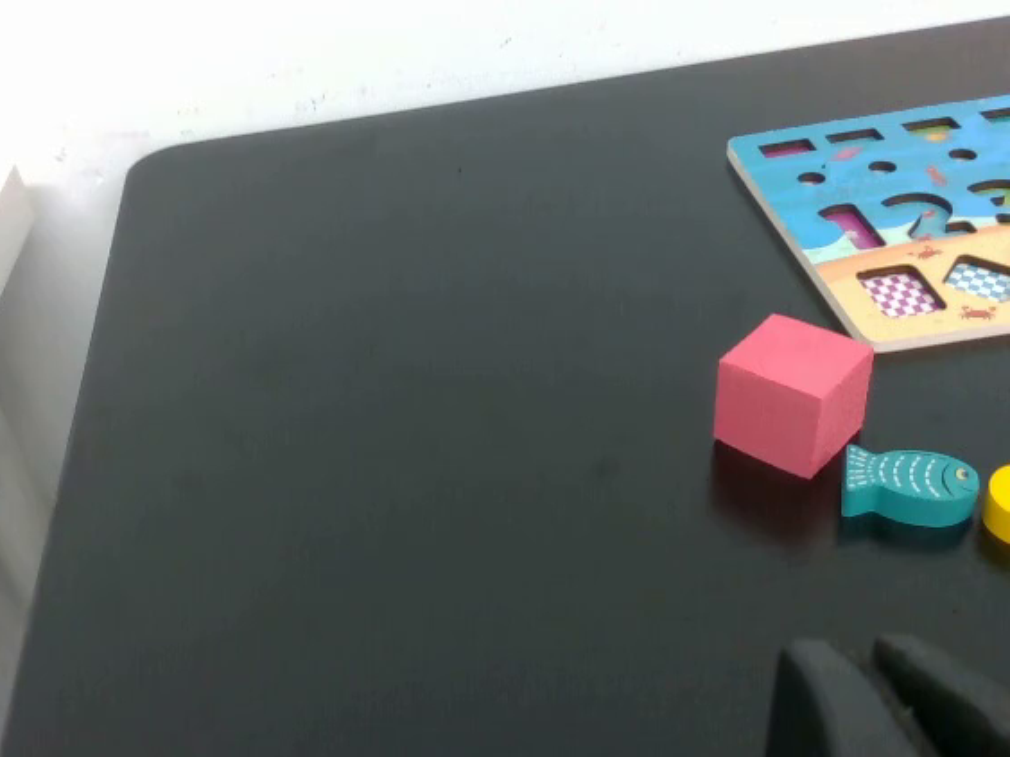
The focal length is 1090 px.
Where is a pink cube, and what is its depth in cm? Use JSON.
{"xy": [788, 393], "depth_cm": 31.3}
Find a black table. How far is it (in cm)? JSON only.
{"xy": [399, 447], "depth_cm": 35.4}
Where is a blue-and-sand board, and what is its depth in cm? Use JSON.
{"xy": [892, 217], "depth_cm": 43.3}
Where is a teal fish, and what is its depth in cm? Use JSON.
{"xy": [910, 488], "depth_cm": 30.1}
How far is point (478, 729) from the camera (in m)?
0.27
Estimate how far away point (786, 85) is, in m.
0.55
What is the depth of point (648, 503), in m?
0.32
